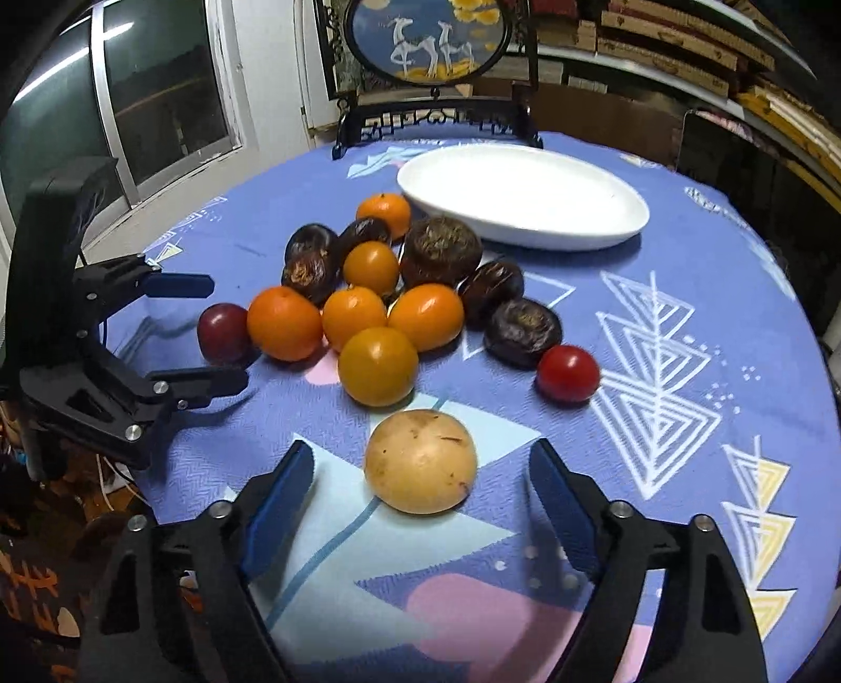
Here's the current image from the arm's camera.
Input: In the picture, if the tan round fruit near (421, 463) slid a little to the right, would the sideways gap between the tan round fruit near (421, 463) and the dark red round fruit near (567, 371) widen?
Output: no
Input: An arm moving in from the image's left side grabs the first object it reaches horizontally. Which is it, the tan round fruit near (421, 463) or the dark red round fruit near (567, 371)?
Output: the tan round fruit
